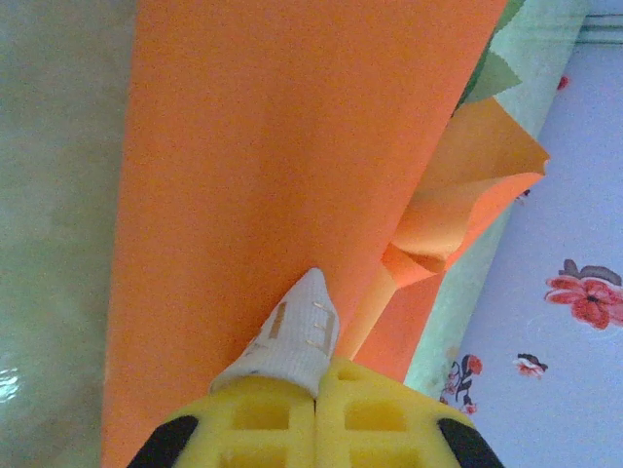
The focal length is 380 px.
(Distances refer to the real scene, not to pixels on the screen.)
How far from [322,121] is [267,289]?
0.127 feet

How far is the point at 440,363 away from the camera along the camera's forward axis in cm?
54.4

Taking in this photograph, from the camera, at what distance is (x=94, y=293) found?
5.06 inches

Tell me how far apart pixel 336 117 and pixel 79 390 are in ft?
0.44

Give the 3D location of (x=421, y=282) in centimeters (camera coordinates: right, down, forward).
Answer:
(4.8, 2.1, 16.8)

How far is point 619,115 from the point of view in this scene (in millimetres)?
528

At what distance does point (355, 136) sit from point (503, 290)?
2.064ft

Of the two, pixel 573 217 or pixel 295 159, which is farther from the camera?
pixel 573 217

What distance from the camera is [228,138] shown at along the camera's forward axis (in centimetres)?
7.6

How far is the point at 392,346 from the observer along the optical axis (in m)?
0.16

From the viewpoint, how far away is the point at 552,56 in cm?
45.2

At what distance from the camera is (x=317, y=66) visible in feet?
0.24

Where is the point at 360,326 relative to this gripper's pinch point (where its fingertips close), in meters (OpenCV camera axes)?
(0.014, -0.002, 0.020)

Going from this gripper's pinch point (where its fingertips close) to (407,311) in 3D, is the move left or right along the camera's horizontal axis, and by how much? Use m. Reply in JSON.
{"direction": "right", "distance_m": 0.040}

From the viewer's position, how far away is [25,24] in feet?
0.31

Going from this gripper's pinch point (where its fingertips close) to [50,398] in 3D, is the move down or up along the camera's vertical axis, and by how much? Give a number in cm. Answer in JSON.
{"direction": "down", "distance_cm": 2.6}

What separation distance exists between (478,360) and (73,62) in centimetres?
68.9

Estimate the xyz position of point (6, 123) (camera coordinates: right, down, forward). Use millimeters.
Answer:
(-78, -28, 96)

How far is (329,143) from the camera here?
0.08m

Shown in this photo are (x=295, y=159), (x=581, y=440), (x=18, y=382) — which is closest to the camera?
(x=295, y=159)

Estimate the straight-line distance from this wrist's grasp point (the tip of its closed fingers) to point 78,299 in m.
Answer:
0.08

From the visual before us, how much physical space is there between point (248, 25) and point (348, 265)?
56mm

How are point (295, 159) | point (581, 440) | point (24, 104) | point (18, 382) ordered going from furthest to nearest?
point (581, 440), point (18, 382), point (24, 104), point (295, 159)

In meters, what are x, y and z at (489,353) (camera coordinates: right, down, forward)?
(0.294, 0.198, 0.629)

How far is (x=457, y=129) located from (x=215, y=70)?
5.16 inches

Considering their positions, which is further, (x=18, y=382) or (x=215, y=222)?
(x=18, y=382)

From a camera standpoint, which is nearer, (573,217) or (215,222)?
(215,222)
